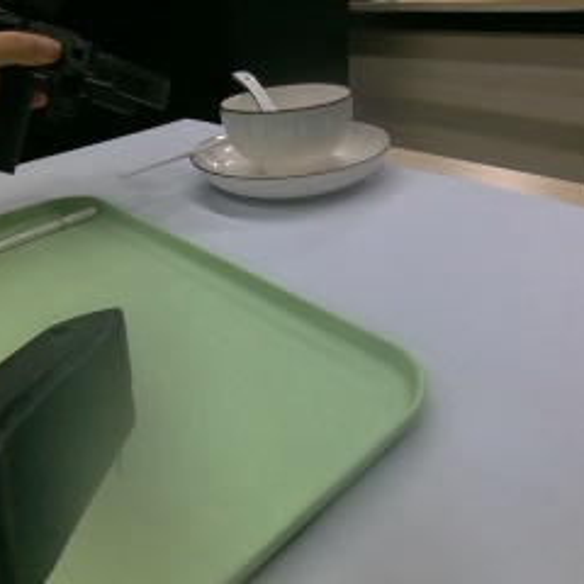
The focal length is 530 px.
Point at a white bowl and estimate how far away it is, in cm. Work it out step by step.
Pixel: (288, 139)
Opposite edges: (227, 135), (350, 121)
Size in pixels = √((350 - 227)² + (135 - 121)²) = 124 px
Real size ≈ 10.2 cm
Distance from the camera = focal length · real size / size in pixels = 530 · 10.2 / 124 = 43.6 cm
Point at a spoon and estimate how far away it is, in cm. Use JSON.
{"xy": [239, 76], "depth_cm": 49.2}
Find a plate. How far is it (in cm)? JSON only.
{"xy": [327, 181], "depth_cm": 41.3}
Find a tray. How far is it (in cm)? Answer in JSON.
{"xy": [281, 395], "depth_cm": 23.8}
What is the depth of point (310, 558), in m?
0.18
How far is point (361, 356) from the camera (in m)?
0.25
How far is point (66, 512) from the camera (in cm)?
7.0
